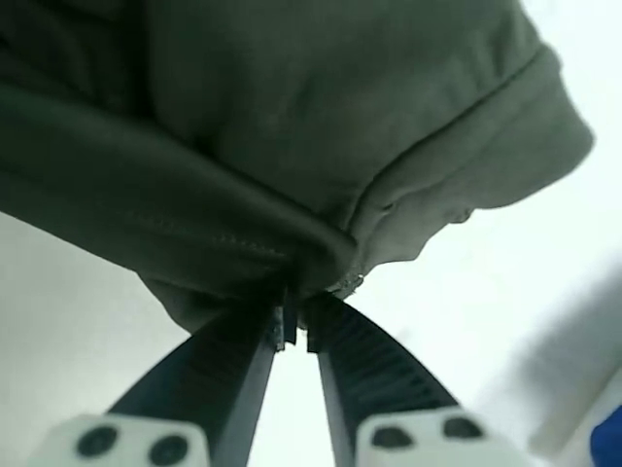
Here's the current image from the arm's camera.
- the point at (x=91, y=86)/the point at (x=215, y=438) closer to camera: the point at (x=215, y=438)
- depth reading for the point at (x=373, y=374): 93 millimeters
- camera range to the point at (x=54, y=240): 139 millimeters
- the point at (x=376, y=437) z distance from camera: 74 millimeters
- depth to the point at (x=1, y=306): 150 millimeters
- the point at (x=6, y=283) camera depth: 147 millimeters
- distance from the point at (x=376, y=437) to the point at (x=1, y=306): 141 millimeters
